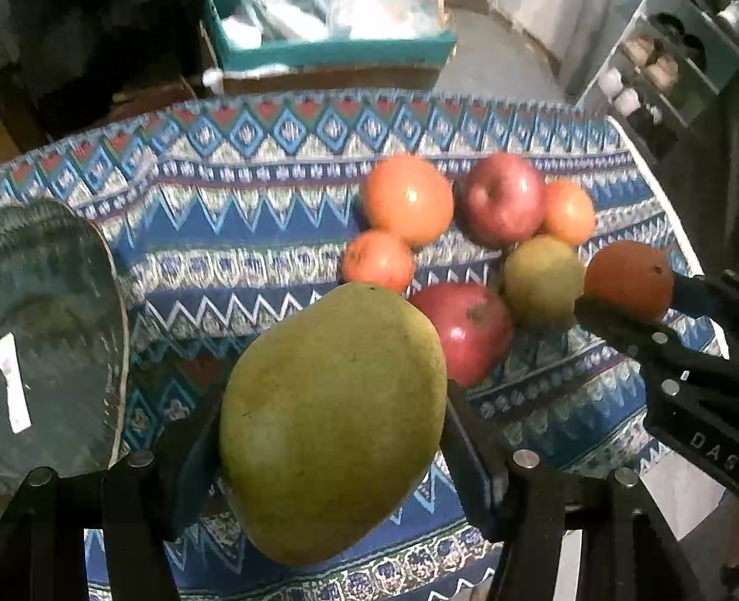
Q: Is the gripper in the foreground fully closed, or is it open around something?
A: Open, around a large green fruit.
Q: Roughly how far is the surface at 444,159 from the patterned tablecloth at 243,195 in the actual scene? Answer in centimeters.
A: around 18.8 centimetres
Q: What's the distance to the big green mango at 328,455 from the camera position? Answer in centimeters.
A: around 7.6 centimetres
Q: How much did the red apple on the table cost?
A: Can't tell from the photo.
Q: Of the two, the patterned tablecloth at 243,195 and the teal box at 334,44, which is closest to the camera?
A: the patterned tablecloth
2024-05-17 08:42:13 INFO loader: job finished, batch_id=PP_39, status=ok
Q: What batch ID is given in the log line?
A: PP_39
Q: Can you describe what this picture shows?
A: A gripper holds a large green fruit over a table with a blue patterned cloth, with several other fruits behind it, a second gripper holding an orange fruit on the right, and a dark green dish on the left.
